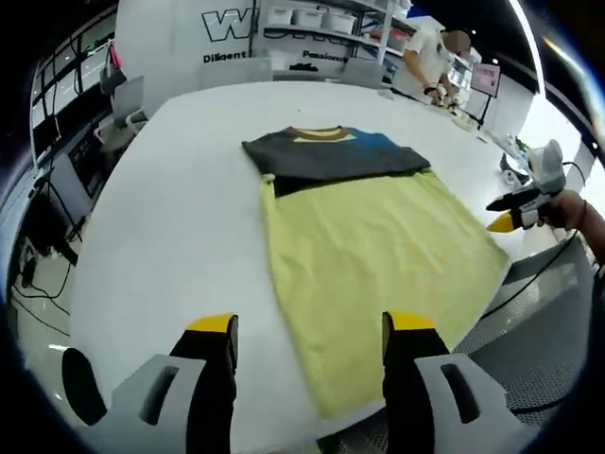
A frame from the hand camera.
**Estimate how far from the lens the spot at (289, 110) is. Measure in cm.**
Maybe 48.2 cm.

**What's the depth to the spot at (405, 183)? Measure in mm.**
292 mm.

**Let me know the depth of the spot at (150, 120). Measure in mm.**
Its depth is about 457 mm.

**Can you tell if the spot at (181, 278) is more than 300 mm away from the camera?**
No.

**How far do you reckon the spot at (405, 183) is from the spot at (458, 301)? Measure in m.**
Roughly 0.198 m in a straight line.

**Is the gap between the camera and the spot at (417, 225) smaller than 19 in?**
Yes.

